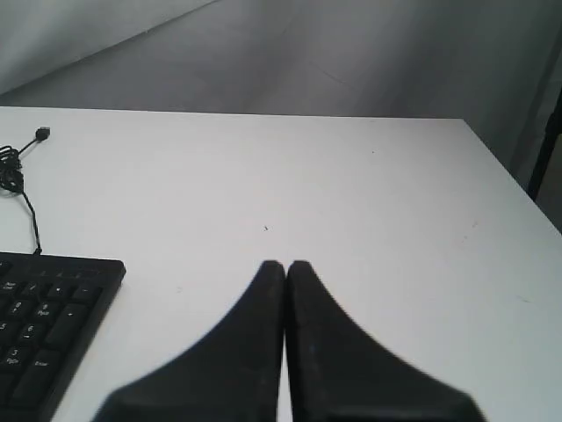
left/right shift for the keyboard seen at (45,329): 15.9 cm to the left
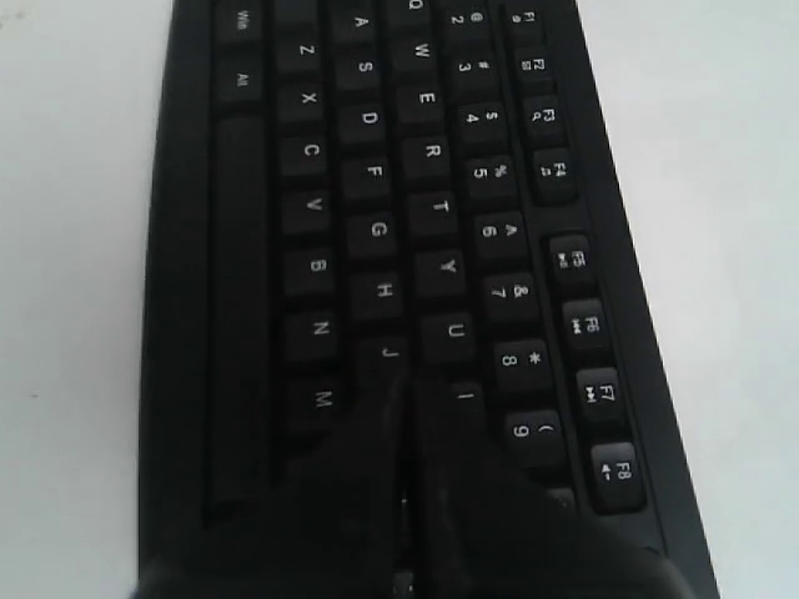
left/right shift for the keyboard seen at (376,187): 0.7 cm to the left
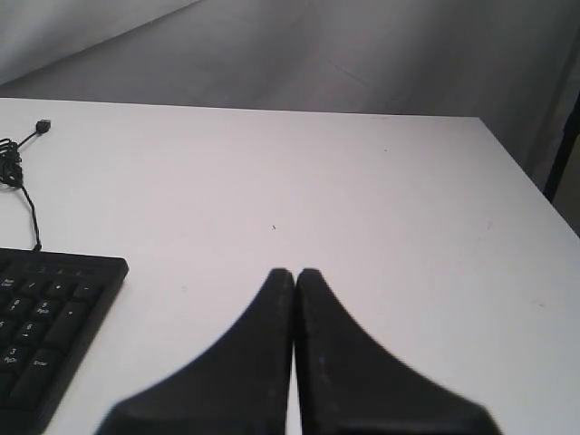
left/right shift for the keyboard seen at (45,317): 16.3 cm to the left
